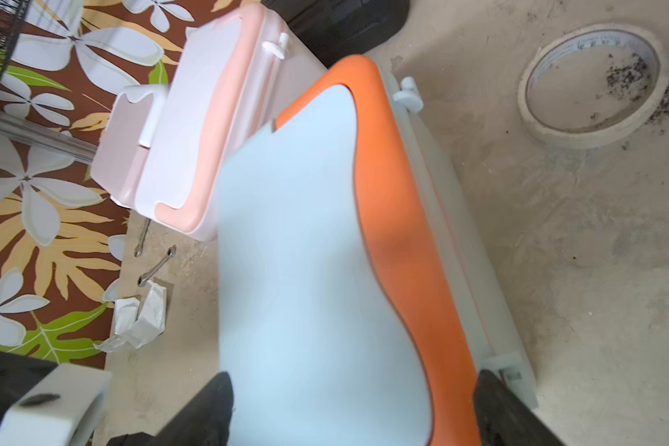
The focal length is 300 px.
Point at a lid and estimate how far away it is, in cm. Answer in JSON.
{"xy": [214, 67], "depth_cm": 28.9}
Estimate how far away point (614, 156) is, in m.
0.221
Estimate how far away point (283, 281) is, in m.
0.176
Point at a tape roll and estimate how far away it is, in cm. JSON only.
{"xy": [606, 35], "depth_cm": 23.3}
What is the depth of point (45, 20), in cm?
50.0
